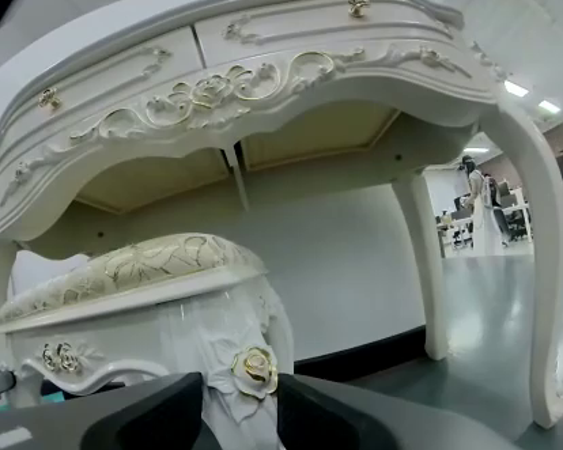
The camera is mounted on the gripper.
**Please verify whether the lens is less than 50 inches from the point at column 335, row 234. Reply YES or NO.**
YES

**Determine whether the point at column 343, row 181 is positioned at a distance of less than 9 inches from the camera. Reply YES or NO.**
NO

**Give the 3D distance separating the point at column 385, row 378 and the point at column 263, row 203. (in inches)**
approx. 22.8 inches

